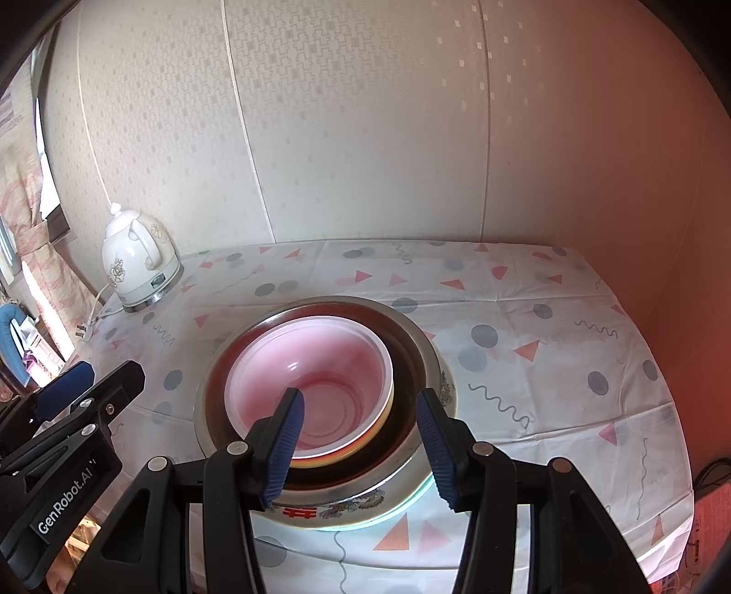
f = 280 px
(1) Which sits closer to the camera, the steel bowl @ [424, 347] or the pink bowl @ [315, 379], in this frame? Reply in plain English.
Solution: The steel bowl is the nearer one.
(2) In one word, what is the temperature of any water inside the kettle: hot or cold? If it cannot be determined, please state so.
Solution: Indeterminable
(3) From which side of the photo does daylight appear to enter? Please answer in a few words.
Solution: From the left side
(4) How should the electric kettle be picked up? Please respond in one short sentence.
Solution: It should be lifted by its handle and kept upright.
